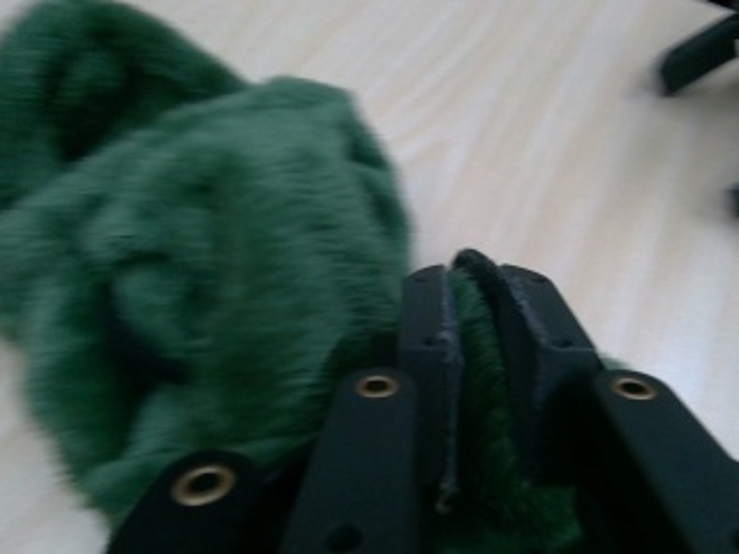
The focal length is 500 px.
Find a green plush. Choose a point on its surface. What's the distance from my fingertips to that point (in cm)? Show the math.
Where the fingertips would meet: at (472, 310), depth ≈ 11.4 cm
Green plush: at (176, 211), depth ≈ 12.4 cm
Ahead = object depth - fingertip depth = 12.4 - 11.4 = 1.0 cm
Right of the fingertips ≈ -7.3 cm
Down from the fingertips ≈ -2.4 cm
Total distance = sqrt(ahead^2 + right^2 + down^2) = sqrt(1.0^2 + (-7.3)^2 + (-2.4)^2) = 7.7 cm
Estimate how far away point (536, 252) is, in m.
0.201
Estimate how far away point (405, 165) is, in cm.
21.8
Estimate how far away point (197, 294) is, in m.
0.126
